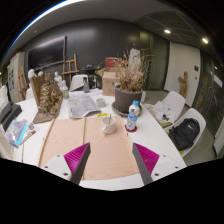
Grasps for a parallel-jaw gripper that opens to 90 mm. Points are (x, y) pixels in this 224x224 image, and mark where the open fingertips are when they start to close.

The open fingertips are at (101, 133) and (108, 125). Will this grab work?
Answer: Yes

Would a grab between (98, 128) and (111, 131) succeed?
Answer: No

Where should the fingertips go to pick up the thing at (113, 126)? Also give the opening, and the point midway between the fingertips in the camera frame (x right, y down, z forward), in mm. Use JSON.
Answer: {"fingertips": [[102, 127], [116, 125]], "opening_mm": 90, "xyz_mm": [-19, 91, 530]}

